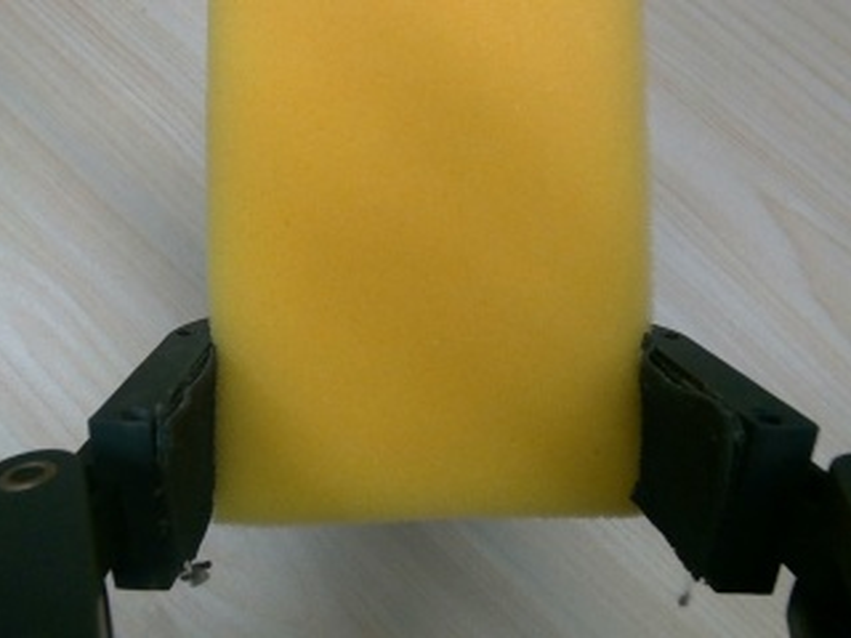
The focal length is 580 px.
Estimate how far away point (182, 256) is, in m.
0.18
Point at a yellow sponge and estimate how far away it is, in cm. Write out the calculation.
Location: (429, 152)
Edge pixels: (210, 262), (646, 255)
Apparent size = √((646 − 210)² + (262 − 255)²) = 436 px
Actual size ≈ 6.7 cm
Distance from the camera = focal length × actual size ÷ apparent size = 580 × 6.7 ÷ 436 = 8.9 cm
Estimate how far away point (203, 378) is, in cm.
8.3
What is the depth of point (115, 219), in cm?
18.2
